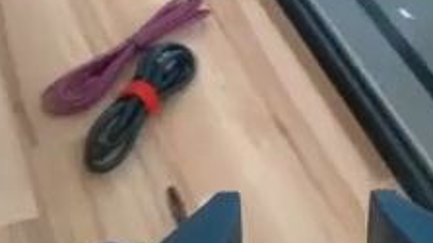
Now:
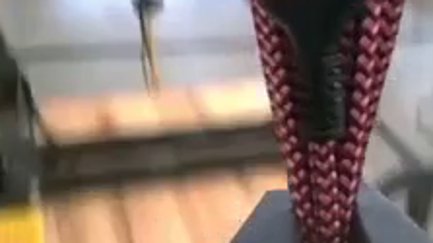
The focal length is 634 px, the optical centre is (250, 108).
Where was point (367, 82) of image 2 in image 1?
moved
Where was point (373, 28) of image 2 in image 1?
moved
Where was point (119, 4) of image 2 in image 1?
out of view
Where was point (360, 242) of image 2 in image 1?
on the gripper
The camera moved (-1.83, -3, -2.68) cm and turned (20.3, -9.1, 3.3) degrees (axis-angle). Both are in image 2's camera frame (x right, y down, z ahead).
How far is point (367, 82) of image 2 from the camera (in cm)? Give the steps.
In image 1: it moved, so can't triangulate
Estimated depth: about 8.7 cm
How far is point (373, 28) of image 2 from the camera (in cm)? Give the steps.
In image 1: it moved, so can't triangulate
Estimated depth: about 8.6 cm
